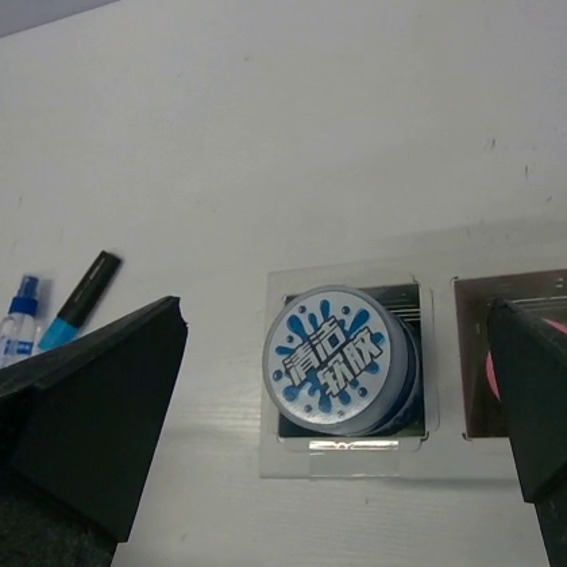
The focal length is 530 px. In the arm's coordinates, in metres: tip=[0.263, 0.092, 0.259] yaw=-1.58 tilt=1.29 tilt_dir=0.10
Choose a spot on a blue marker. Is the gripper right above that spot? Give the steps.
Blue marker: at (80, 304)
Where the gripper would land: (428, 374)
Gap right in the image ~ -0.344 m
Gap up in the image ~ 0.095 m
Image right, in the arm's axes = (cos(yaw), sin(yaw)) = (cos(-1.58), sin(-1.58)) = (-0.009, -1.000)
Image up, in the arm's axes = (-sin(yaw), cos(yaw)) = (1.000, -0.009)
Move = gap right * image right + gap up * image up = -0.344 * (-0.009, -1.000) + 0.095 * (1.000, -0.009) = (0.098, 0.343) m
New position = tip + move = (0.263, 0.092) + (0.098, 0.343) = (0.361, 0.435) m
Distance to move = sqrt(0.098**2 + 0.343**2) = 0.357 m
Lined up (within 0.02 m)? 0.357 >= 0.02, so no
